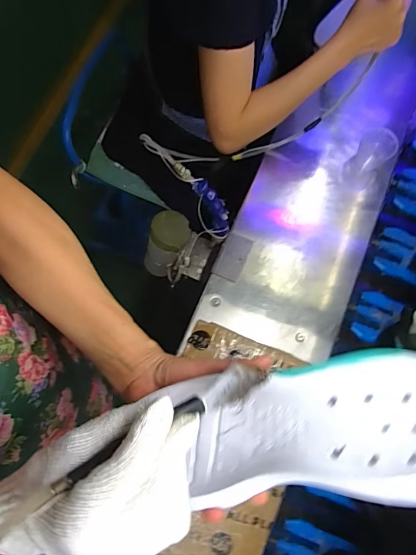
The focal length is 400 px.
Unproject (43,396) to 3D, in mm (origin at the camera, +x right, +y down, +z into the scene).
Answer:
(-165, 122, 373)

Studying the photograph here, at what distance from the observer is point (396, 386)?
258 mm

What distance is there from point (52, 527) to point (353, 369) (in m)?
0.209

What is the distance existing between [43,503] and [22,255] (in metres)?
0.217

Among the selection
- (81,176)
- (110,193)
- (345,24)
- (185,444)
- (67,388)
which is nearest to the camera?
(185,444)

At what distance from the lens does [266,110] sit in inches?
27.88

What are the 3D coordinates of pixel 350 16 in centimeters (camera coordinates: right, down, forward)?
(20.7, -37.7, 70.3)

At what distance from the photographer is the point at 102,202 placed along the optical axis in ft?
4.045

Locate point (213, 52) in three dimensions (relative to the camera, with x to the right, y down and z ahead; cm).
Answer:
(0.2, -30.8, 63.9)

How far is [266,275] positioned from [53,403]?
0.426 meters

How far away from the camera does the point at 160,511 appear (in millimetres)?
224

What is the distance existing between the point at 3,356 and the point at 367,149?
2.441 feet

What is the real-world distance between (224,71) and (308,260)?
324mm

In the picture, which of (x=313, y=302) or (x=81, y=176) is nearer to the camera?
(x=313, y=302)

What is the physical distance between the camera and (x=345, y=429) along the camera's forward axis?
0.258 m

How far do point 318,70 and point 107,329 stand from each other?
58.0 cm

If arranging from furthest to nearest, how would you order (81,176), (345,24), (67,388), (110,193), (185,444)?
(110,193) > (81,176) > (345,24) > (67,388) > (185,444)

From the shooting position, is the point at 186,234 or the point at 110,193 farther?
the point at 110,193

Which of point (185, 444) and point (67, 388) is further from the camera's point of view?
point (67, 388)

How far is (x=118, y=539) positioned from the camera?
0.680 ft

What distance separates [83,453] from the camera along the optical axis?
0.229m

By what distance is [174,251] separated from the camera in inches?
28.73

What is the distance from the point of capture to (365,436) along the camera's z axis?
25.1cm
